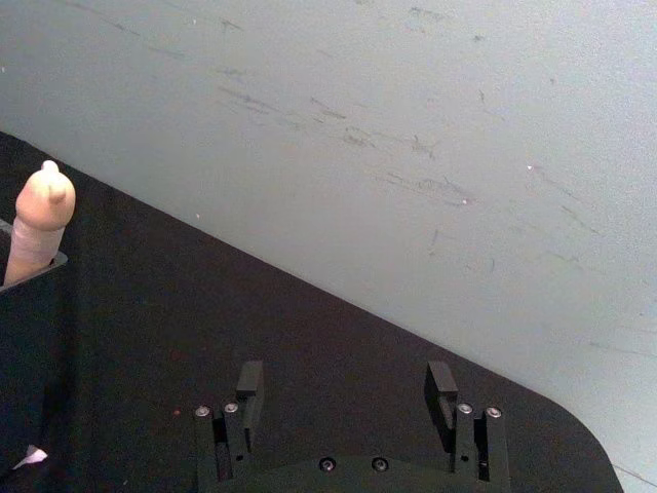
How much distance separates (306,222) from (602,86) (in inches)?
11.35

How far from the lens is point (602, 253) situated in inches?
14.54

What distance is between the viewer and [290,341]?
0.367 meters

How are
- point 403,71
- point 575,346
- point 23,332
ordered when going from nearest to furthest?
1. point 23,332
2. point 403,71
3. point 575,346

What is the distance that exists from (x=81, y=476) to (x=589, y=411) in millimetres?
469

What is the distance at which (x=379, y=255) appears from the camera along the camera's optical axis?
42.8 cm

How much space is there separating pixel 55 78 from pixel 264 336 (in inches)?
15.27

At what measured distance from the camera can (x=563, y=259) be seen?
1.247 ft

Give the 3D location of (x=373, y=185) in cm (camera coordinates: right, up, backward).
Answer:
(4.7, 6.1, -40.4)

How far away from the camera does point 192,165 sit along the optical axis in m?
0.451

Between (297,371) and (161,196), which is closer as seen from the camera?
(297,371)

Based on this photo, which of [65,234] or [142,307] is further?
[65,234]

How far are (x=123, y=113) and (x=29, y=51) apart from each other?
0.436 ft

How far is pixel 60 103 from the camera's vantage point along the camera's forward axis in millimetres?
471

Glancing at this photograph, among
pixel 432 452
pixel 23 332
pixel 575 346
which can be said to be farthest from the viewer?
pixel 575 346

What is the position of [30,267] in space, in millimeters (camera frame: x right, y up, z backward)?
(-114, -8, -155)

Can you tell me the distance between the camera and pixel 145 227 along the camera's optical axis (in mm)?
427

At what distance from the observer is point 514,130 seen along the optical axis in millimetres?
352

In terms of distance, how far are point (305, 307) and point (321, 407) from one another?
0.351ft

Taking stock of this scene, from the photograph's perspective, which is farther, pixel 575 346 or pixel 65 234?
pixel 575 346

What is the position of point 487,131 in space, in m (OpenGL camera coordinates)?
(0.144, 0.103, -0.359)

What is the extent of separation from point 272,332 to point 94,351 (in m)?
0.142

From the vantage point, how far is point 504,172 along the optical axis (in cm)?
36.7
